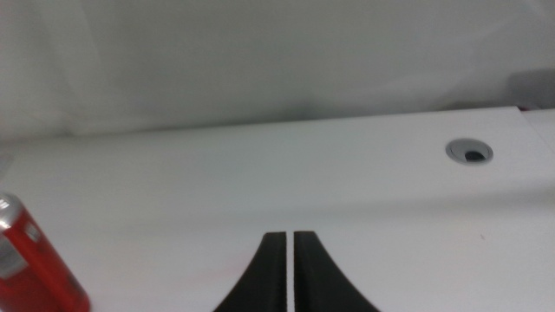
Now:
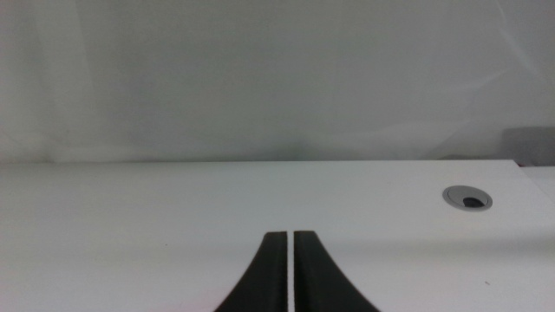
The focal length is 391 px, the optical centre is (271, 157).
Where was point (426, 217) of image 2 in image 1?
[429, 175]
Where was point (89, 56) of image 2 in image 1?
[94, 33]
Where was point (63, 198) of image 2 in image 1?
[90, 173]
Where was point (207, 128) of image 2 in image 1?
[216, 94]
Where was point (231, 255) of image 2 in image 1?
[250, 222]
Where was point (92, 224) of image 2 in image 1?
[120, 197]
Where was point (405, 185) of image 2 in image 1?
[410, 141]
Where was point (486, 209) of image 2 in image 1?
[487, 162]
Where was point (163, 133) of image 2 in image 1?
[174, 102]
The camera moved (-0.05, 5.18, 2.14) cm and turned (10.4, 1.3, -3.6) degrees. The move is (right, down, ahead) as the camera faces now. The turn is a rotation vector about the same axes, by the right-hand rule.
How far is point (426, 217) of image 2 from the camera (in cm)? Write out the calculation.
Match in image 1: (429, 175)
Lens distortion: small
Corrected for the turn = (429, 175) rotated by (-10.4, -1.3, 3.6) degrees = (419, 257)
Parallax in y = 257 - 217 = 40 px
Pixels from centre = 257 - 157 = 100 px
Depth = (focal length × move down - pixels from centre × move ahead) / parallax = (391 × 5.18 - 100 × 2.14) / 40 = (2025.38 - 214) / 40 = 1811.38 / 40 = 45.3 cm
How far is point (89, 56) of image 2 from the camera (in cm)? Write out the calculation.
Match in image 1: (94, 33)
Lens distortion: small
Corrected for the turn = (94, 33) rotated by (-10.4, -1.3, 3.6) degrees = (97, 96)
Parallax in y = 96 - 56 = 40 px
Pixels from centre = 96 - 157 = -61 px
Depth = (focal length × move down - pixels from centre × move ahead) / parallax = (391 × 5.18 - (-61) × 2.14) / 40 = (2025.38 - (-130.54)) / 40 = 2155.92 / 40 = 53.9 cm
